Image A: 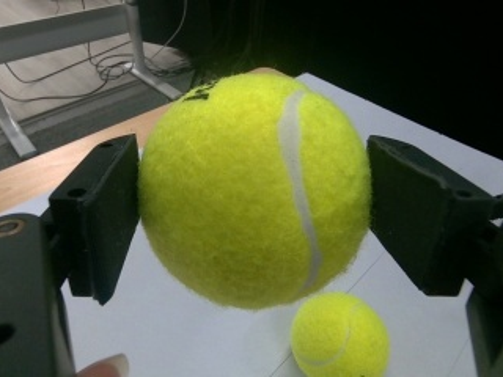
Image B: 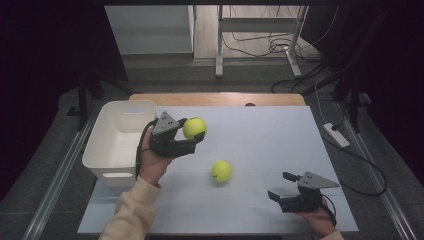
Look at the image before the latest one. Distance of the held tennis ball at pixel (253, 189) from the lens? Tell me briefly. I'd say 0.066 m.
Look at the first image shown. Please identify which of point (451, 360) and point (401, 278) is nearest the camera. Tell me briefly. Point (451, 360) is closer.
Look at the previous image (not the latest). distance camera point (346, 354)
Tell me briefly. I'd say 0.219 m.
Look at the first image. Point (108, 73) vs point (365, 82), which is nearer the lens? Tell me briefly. Point (365, 82), it seems.
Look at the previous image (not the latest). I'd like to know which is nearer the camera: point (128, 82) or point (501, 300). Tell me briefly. Point (501, 300) is closer.
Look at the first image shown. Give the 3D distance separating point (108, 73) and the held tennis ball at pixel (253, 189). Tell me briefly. About 2.281 m apart.
